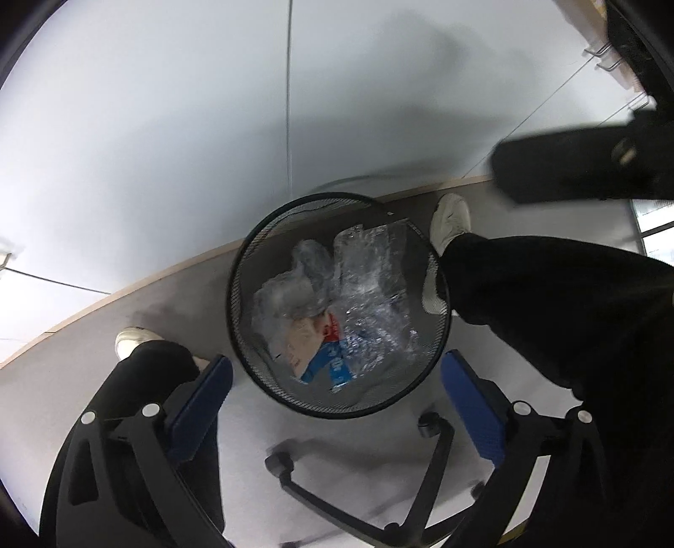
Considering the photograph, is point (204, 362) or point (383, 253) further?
point (204, 362)

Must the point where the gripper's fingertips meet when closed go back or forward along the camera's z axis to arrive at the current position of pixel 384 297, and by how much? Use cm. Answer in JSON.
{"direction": "forward", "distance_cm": 20.1}

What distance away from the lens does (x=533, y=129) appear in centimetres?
37.8

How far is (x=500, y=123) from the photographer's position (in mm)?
339

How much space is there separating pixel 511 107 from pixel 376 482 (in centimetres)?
83.7

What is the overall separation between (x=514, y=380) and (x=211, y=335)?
0.808 m

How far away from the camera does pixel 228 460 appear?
1.495ft

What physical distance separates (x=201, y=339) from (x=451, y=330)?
0.575m

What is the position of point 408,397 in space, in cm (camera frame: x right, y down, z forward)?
(16.5, 27.2, 54.3)

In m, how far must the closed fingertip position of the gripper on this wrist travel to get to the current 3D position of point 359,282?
0.210

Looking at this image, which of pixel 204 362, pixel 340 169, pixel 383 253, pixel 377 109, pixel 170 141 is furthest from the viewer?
pixel 204 362

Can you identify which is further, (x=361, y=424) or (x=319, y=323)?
(x=361, y=424)

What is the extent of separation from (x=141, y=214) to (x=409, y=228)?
1.149 feet

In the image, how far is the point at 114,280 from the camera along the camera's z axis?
381 millimetres

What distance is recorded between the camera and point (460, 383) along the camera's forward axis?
0.086 m

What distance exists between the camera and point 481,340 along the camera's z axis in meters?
0.583

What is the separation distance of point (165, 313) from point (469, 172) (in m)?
0.838

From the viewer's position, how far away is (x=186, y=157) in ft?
0.697

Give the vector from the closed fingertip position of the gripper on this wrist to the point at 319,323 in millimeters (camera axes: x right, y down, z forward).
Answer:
(-23, 24, 221)

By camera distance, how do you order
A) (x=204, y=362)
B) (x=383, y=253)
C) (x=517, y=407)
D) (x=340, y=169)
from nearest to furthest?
(x=517, y=407) → (x=383, y=253) → (x=340, y=169) → (x=204, y=362)

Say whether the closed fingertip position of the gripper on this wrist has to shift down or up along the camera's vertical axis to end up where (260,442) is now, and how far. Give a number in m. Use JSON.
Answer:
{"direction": "down", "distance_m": 0.327}

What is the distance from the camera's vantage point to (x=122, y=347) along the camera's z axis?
1.424 ft

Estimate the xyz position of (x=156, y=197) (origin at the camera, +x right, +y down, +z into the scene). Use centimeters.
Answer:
(-21.6, -9.9, 24.5)

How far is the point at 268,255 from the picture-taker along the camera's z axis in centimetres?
52.3

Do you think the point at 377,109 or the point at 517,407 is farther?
the point at 377,109

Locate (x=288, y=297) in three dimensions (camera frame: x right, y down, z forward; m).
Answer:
(-0.066, 0.024, 0.350)

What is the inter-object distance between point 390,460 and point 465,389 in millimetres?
590
